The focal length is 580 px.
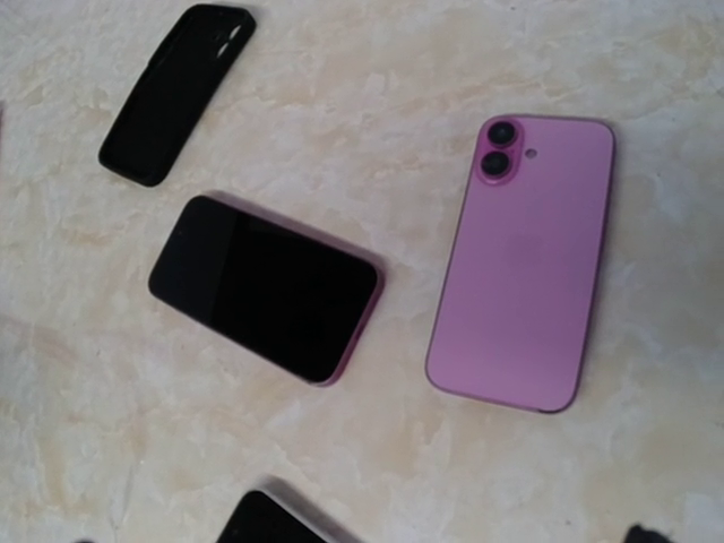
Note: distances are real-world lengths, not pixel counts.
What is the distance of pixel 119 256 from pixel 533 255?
276 millimetres

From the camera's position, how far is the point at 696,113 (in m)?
0.26

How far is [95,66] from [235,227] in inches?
10.68

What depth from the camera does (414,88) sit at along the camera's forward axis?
1.090 ft

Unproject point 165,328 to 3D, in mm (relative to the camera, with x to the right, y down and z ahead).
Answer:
(-119, 35, 348)

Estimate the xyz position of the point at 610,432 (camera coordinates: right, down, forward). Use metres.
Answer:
(0.110, 0.070, 0.233)

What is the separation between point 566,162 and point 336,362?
15.2cm

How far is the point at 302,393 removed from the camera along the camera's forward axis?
0.976 ft

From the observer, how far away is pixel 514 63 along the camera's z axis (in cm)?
31.2

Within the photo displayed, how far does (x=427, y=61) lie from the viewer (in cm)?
33.5

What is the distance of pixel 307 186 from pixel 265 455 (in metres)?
0.16

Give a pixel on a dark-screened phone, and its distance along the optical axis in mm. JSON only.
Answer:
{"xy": [266, 286], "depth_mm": 319}

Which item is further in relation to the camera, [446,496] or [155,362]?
[155,362]

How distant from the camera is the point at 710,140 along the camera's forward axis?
0.833ft

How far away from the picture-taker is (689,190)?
25.1 cm

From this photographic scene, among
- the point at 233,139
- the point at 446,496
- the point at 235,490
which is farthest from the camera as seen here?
the point at 233,139

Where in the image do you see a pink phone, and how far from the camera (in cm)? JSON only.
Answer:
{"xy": [523, 263], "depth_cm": 26.7}

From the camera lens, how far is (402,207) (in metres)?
0.31

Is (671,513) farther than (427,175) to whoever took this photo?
No
